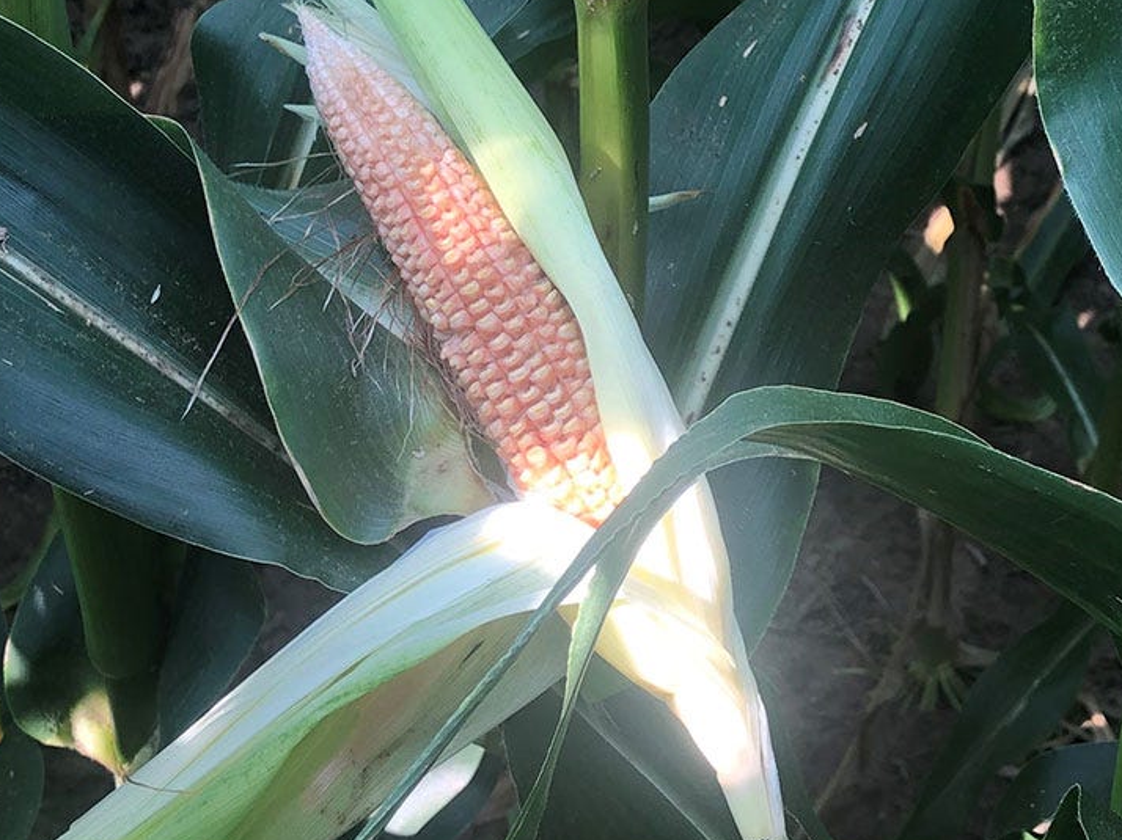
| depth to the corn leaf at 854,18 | 29.3 inches |
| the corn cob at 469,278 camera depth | 24.5 inches |
